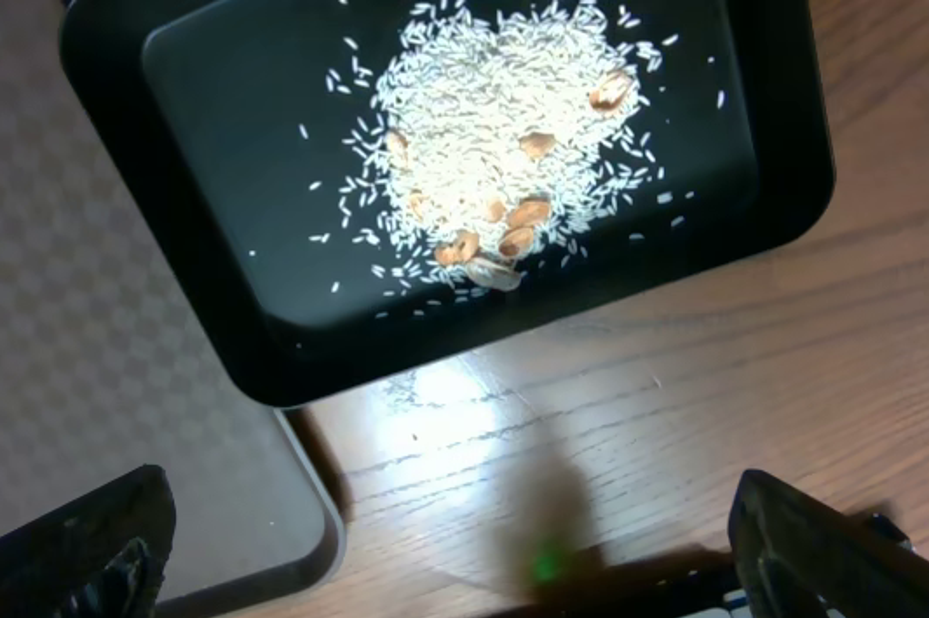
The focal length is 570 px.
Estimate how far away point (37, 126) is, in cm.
26.3
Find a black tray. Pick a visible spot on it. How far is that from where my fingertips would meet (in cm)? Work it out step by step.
Where the fingertips would meet: at (443, 518), depth ~ 9.5 cm
Black tray: at (206, 105), depth ~ 25.7 cm
Forward = object depth - fingertip depth = 25.7 - 9.5 = 16.2 cm
Right of the fingertips ~ -10.8 cm
Down from the fingertips ~ -12.9 cm
Distance = sqrt(forward**2 + right**2 + down**2) = sqrt(16.2**2 + (-10.8)**2 + (-12.9)**2) = 23.4 cm
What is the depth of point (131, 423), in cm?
31.5
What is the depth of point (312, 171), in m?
0.265
